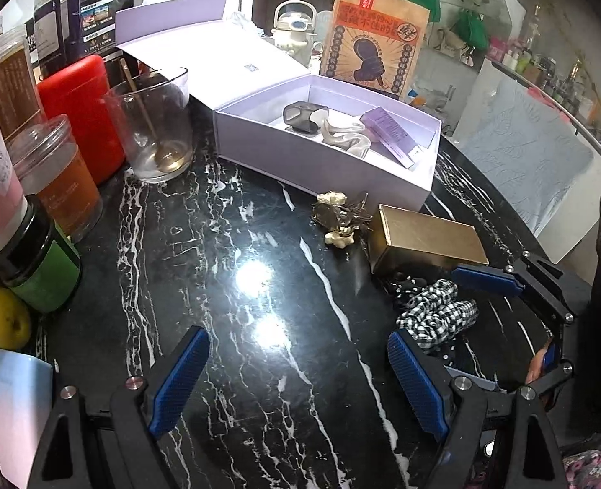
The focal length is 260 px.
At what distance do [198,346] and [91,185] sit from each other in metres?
0.216

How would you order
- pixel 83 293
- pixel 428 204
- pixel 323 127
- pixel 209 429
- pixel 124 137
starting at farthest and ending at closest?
1. pixel 428 204
2. pixel 323 127
3. pixel 124 137
4. pixel 83 293
5. pixel 209 429

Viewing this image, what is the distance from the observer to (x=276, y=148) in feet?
0.756

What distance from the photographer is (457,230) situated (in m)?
0.190

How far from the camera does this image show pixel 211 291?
6.90 inches

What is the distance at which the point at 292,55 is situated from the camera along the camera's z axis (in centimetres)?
45.9

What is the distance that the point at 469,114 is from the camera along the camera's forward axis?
4.404 ft

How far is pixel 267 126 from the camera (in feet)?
0.709

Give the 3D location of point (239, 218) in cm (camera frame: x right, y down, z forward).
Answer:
(-5.3, -2.3, 22.1)

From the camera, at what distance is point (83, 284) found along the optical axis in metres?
0.159

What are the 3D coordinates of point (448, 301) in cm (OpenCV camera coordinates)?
(10.3, 3.8, 15.4)

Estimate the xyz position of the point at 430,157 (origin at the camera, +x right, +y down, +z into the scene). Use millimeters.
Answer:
(149, -101, 258)

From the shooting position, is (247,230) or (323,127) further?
(323,127)

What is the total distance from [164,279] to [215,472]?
0.142m

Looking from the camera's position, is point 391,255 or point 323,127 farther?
point 323,127

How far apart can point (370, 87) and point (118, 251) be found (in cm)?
43.2

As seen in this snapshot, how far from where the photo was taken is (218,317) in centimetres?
16.4

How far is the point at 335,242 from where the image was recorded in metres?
0.201

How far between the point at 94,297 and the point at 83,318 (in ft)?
0.064

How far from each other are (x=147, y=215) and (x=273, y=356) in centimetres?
17.3

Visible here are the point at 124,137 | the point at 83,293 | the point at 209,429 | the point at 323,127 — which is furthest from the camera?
the point at 323,127

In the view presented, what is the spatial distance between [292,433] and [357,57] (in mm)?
479

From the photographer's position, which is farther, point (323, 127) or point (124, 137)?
point (323, 127)
